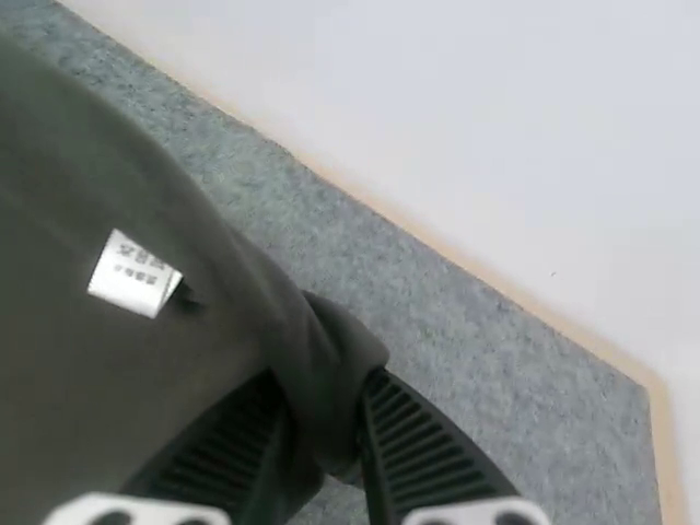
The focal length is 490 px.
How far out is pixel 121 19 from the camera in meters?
0.28

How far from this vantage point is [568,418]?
1.162 feet

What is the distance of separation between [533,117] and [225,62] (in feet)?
0.59

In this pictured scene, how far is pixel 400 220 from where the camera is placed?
0.34m

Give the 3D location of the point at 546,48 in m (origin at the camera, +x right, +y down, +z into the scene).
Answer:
(0.093, -0.107, 0.248)

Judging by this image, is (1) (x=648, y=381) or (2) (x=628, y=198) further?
(1) (x=648, y=381)

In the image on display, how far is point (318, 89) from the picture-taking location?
293 mm

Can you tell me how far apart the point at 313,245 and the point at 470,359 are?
128 mm

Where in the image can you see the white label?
(135, 275)

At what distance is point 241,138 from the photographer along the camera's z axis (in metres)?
0.29

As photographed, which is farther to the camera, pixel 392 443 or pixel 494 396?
pixel 494 396

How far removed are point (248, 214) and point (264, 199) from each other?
0.049 ft

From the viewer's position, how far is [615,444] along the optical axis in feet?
1.22

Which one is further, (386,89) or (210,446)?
(386,89)

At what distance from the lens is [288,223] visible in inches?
11.20

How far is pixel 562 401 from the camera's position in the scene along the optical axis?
35.7 centimetres

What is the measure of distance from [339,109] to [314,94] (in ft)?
0.06

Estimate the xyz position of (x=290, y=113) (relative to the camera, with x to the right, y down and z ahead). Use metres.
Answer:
(-0.044, -0.093, 0.308)
